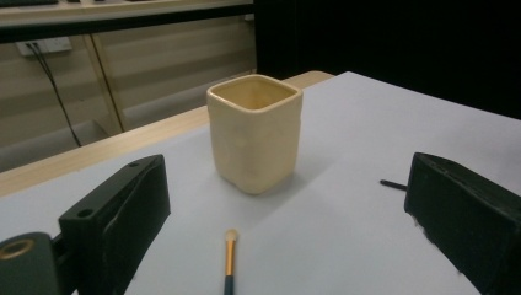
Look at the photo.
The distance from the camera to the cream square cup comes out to 33 centimetres.
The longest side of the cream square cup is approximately 14 centimetres.
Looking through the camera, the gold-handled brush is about 26 centimetres away.
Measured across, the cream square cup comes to 10 centimetres.
